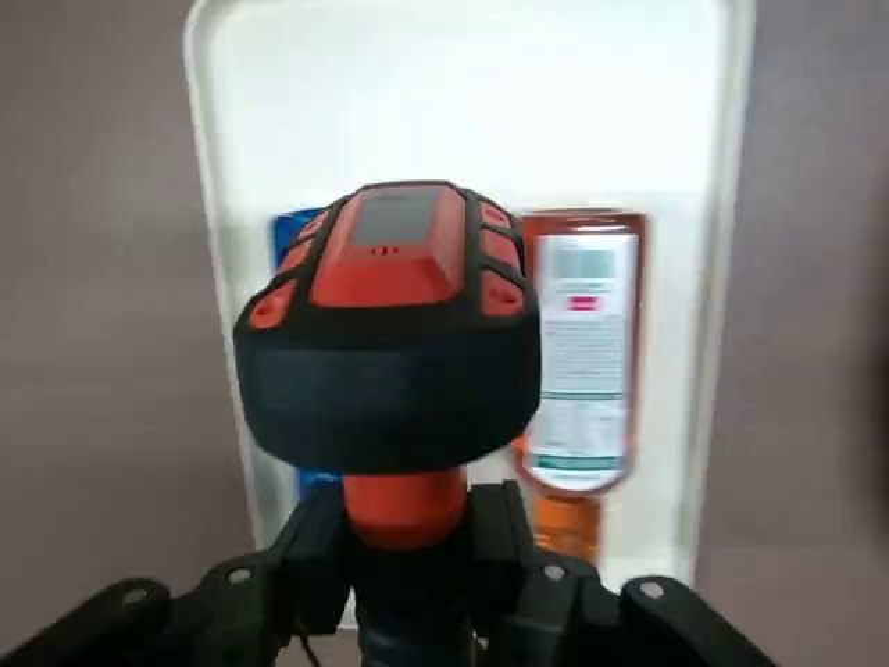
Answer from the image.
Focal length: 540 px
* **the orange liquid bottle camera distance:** 0.22 m
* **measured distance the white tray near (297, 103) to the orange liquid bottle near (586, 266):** 0.17 m
